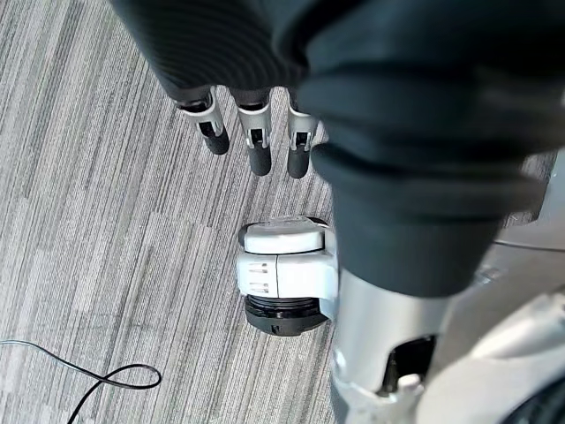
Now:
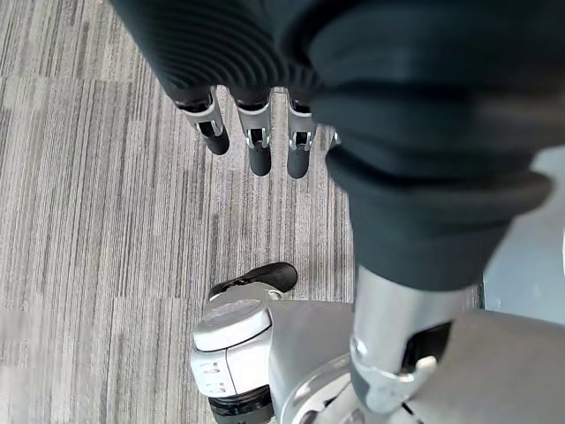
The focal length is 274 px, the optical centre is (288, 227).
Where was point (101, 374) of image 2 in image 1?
[125, 278]
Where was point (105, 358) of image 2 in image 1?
[132, 264]
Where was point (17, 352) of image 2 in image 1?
[53, 238]
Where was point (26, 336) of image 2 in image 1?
[64, 227]
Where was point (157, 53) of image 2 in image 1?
on the gripper
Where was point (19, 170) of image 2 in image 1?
[85, 65]
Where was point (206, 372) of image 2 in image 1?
[252, 271]
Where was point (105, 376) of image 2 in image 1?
[129, 281]
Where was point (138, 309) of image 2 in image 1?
[170, 228]
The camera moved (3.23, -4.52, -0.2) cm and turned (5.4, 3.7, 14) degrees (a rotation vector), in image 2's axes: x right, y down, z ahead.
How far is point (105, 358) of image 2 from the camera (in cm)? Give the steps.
Same point in image 1: (132, 264)
Lens distortion: small
Corrected for the turn = (132, 264) rotated by (-5.4, -3.7, -14) degrees = (122, 334)
Parallax in y = 334 − 358 = -24 px
Pixels from centre = 334 − 227 = 107 px
Depth = (focal length × move down − pixels from centre × move ahead) / parallax = (274 × (-4.52) − 107 × (-0.2)) / (-24) = (-1238.48 − (-21.4)) / (-24) = -1217.08 / (-24) = 50.7 cm
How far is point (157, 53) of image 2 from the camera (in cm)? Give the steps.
Same point in image 1: it moves with the camera, so can't triangulate
Depth by eye ≈ 7.6 cm
